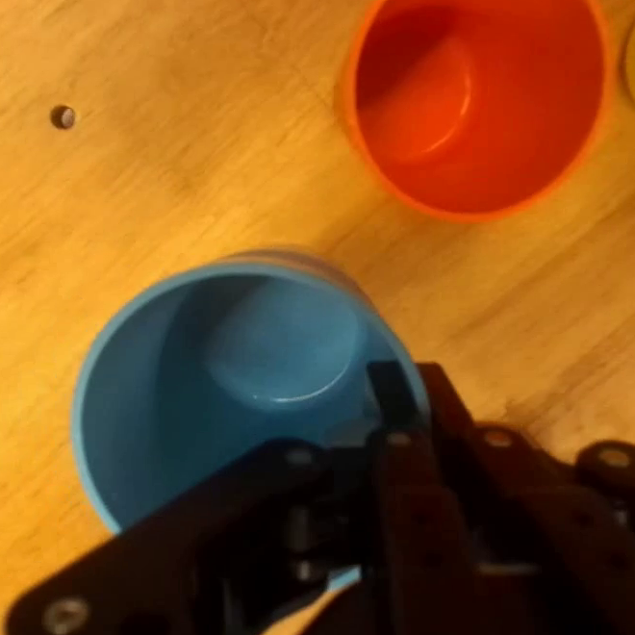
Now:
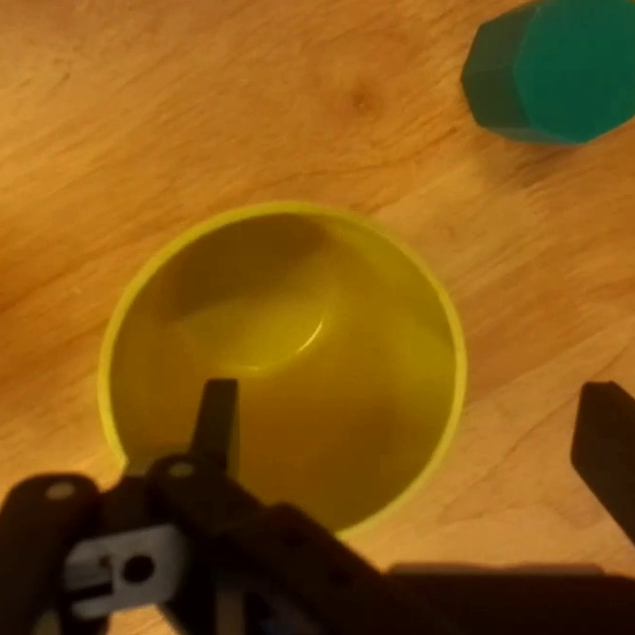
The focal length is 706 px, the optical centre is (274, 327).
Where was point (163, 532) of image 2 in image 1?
on the gripper
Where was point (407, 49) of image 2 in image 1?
out of view
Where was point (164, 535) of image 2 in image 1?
on the gripper
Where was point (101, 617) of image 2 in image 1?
on the gripper
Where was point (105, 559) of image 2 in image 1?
on the gripper
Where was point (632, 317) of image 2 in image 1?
out of view
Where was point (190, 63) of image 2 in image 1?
out of view
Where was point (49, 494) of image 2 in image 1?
on the gripper
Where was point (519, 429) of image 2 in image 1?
out of view
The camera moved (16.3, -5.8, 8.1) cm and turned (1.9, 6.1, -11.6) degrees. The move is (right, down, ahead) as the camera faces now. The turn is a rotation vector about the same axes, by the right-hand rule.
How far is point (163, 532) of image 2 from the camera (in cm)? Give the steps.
In image 1: it moves with the camera, so can't triangulate
Estimated depth: about 11.3 cm
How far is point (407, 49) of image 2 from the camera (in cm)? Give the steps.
In image 1: out of view, so can't triangulate
Estimated depth: about 21.3 cm
